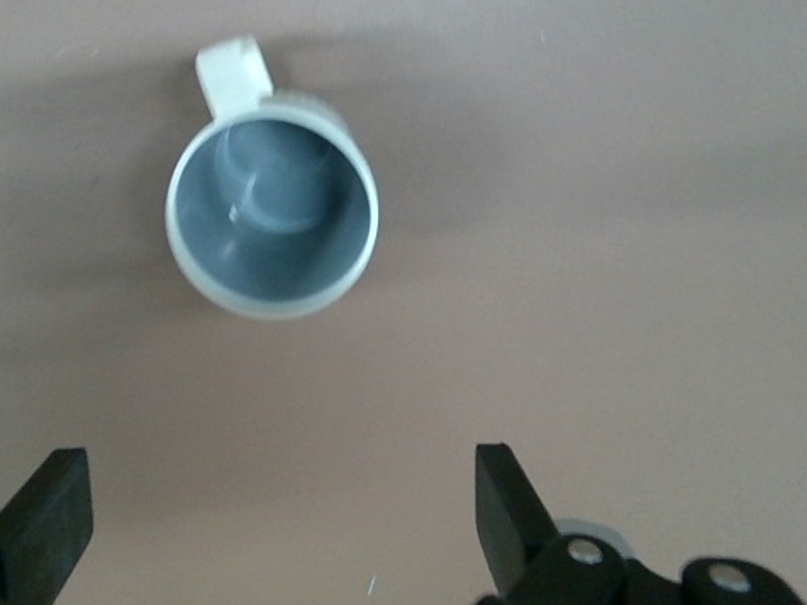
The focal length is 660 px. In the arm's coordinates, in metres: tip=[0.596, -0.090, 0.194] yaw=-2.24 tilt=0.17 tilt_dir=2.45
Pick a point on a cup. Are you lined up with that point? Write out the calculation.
Cup: at (273, 205)
Spot straight below the gripper: (299, 290)
Gap right in the image ≈ -0.016 m
Gap up in the image ≈ 0.009 m
Image right, in the arm's axes = (cos(yaw), sin(yaw)) = (cos(-2.24), sin(-2.24)) = (-0.620, -0.784)
Image up, in the arm's axes = (-sin(yaw), cos(yaw)) = (0.784, -0.620)
Move = gap right × image right + gap up × image up = -0.016 × (-0.620, -0.784) + 0.009 × (0.784, -0.620) = (0.017, 0.007) m
New position = tip + move = (0.596, -0.090) + (0.017, 0.007) = (0.613, -0.083) m
Distance to move = √(0.017² + 0.007²) = 0.018 m
Lined up (within 0.02 m)? 0.018 < 0.02, so yes
